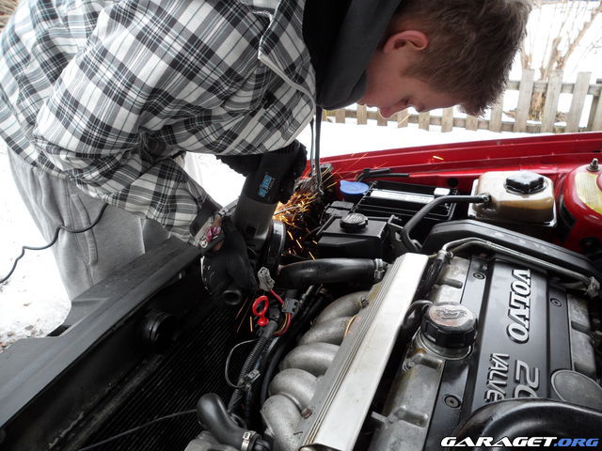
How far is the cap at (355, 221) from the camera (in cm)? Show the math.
Endpoints: (339, 222), (367, 222)
Real span ≈ 5.5 cm
Span in pixels = 367 - 339 = 28 px
Focal length ≈ 470 px
Distance from the camera = focal length * real span / span in pixels = 470 * 5.5 / 28 = 92.3 cm
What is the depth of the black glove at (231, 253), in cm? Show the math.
Endpoints: (224, 217), (250, 293)
Real span ≈ 14.7 cm
Span in pixels = sqrt((250 - 224)^2 + (293 - 217)^2) = 80 px
Distance from the camera = focal length * real span / span in pixels = 470 * 14.7 / 80 = 86.4 cm
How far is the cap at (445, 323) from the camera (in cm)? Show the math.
Endpoints: (420, 325), (477, 325)
Real span ≈ 7.4 cm
Span in pixels = 477 - 420 = 57 px
Distance from the camera = focal length * real span / span in pixels = 470 * 7.4 / 57 = 61.0 cm
